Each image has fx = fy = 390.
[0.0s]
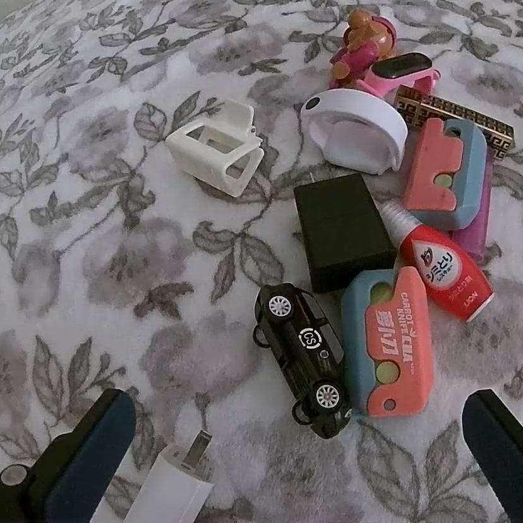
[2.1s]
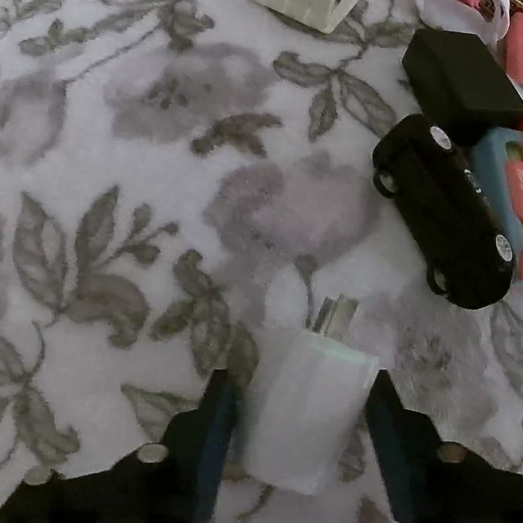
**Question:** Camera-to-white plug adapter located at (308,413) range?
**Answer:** Measured from the camera, the white plug adapter located at (308,413) is 4 in away.

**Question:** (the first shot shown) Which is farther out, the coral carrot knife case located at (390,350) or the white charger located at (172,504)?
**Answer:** Checking the coral carrot knife case located at (390,350) against the white charger located at (172,504), the farther from the camera turns out to be the coral carrot knife case.

